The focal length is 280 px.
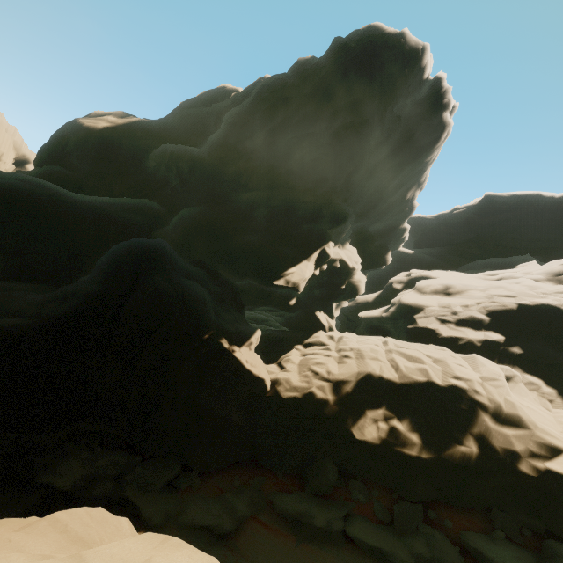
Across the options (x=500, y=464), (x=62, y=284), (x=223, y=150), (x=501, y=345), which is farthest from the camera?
(x=223, y=150)

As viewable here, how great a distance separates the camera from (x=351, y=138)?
2069 cm

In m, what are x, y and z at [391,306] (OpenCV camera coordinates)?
(10.14, 2.32, 26.06)

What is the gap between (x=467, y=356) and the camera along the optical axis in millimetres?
15438

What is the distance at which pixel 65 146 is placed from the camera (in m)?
29.5

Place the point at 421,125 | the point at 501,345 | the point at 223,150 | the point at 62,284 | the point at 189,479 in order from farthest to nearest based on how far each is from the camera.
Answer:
the point at 421,125 → the point at 223,150 → the point at 501,345 → the point at 62,284 → the point at 189,479

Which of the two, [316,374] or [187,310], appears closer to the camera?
[187,310]

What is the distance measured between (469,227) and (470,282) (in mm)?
28629

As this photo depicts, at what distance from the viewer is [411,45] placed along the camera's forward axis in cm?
2292

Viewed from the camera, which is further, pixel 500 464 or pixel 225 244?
pixel 225 244

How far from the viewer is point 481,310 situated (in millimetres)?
19359

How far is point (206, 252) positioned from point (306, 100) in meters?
13.7

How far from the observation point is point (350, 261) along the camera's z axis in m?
20.8

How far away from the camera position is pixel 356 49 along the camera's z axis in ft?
70.7

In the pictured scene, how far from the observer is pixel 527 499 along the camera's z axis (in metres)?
11.2

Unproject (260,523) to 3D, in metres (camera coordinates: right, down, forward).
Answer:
(-0.82, 9.56, 11.10)

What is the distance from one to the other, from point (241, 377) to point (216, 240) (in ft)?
26.1

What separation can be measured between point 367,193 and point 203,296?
21216mm

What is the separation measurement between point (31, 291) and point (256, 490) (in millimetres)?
13076

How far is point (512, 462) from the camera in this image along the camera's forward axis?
35.7 feet

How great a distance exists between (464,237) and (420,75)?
102 ft

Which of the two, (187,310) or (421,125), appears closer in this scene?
(187,310)

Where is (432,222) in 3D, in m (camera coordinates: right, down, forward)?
(27.18, -10.70, 50.72)
